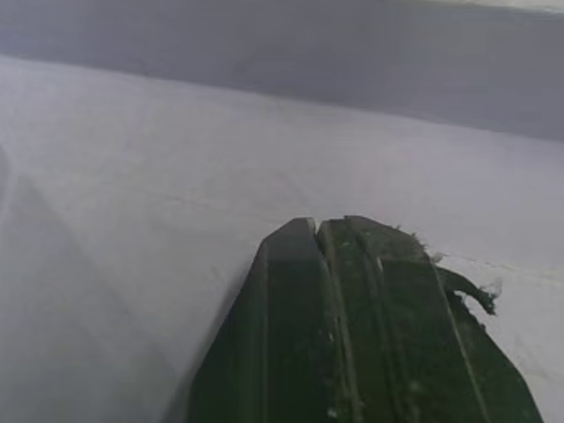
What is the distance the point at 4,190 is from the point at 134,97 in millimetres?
27

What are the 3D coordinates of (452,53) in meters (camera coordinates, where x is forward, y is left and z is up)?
(0.096, -0.026, 0.024)

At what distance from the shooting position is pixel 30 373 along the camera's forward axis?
0.088 m

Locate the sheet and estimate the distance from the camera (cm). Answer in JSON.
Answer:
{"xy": [85, 284], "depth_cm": 9.7}

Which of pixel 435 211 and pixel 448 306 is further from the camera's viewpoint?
pixel 435 211

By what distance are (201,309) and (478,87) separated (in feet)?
0.180

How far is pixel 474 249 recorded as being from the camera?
0.102 m

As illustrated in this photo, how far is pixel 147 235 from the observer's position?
0.101 metres

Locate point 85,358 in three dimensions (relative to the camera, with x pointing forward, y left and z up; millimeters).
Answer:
(90, 27, -20)

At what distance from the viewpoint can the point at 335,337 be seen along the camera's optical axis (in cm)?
6.3

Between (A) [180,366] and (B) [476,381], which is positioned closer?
(B) [476,381]

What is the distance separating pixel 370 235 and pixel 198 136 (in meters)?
0.043

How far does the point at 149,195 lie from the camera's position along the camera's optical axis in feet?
0.343

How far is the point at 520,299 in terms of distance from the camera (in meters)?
0.098

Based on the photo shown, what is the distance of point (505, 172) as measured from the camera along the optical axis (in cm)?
10.6

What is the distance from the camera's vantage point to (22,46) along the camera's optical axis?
0.355 feet
